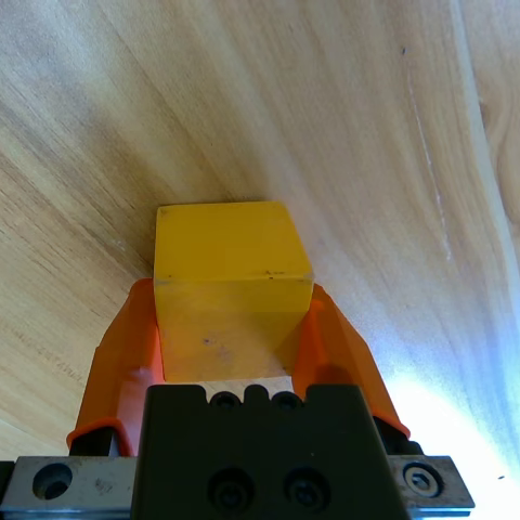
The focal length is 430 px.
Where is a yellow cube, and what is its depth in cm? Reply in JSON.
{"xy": [234, 287], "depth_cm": 11.0}
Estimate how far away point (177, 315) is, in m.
0.116
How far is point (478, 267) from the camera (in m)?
0.169
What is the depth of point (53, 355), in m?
0.167
